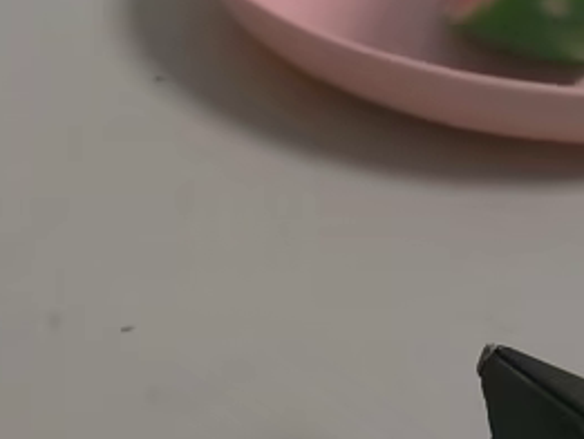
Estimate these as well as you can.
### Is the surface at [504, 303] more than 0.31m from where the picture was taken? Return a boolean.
false

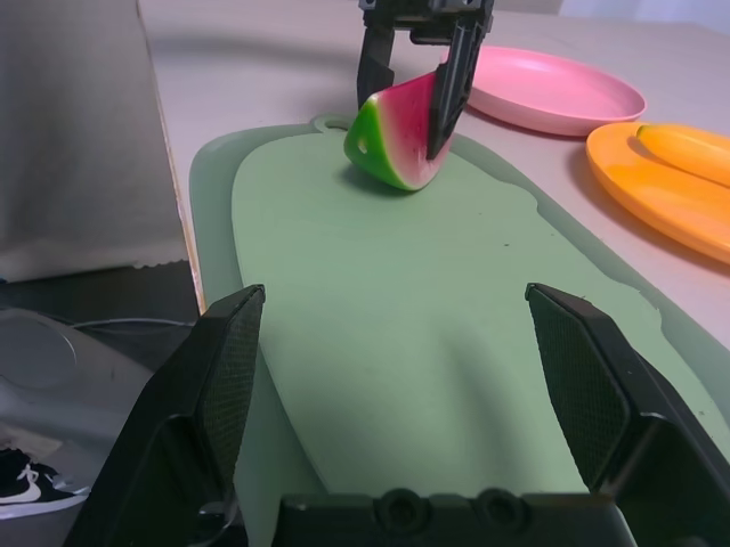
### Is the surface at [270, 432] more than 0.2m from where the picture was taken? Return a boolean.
false

